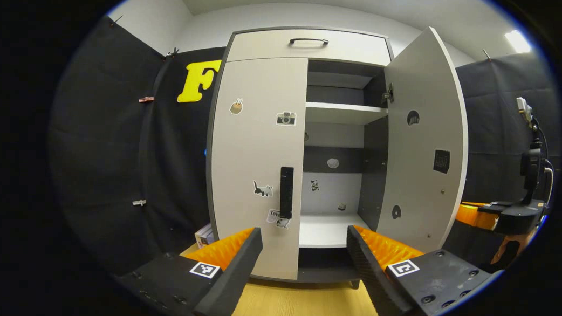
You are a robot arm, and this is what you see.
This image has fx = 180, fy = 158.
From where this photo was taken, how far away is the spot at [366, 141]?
637 mm

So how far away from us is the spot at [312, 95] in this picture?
697 mm

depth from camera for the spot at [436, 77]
170 mm

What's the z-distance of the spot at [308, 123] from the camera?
714 mm

